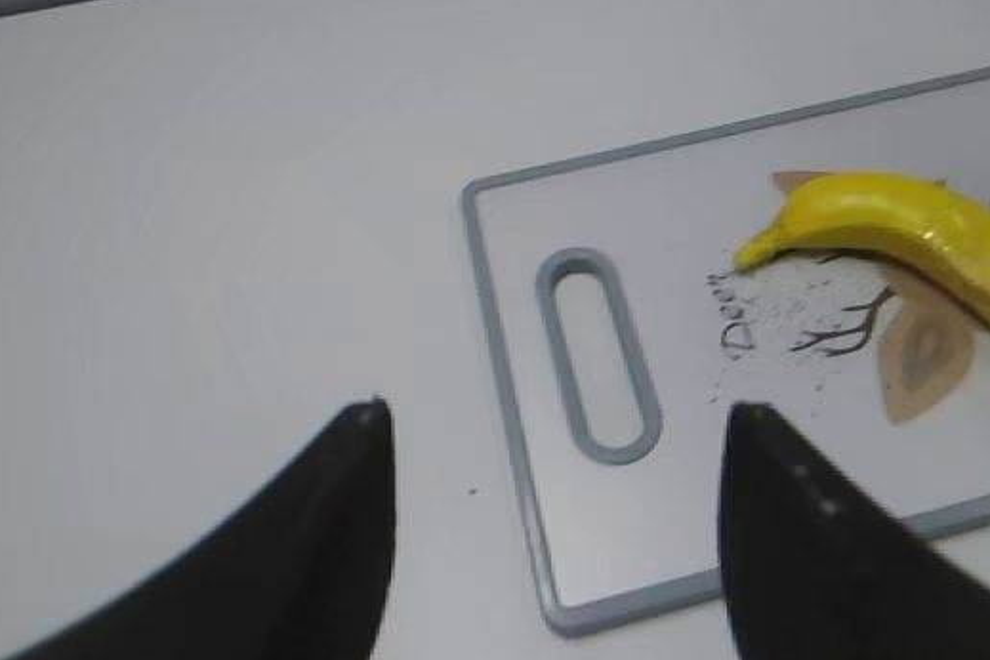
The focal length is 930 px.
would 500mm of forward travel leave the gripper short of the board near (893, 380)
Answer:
no
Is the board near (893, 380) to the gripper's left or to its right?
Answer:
right
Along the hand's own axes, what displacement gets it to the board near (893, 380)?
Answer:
145mm right, 128mm down, 249mm forward
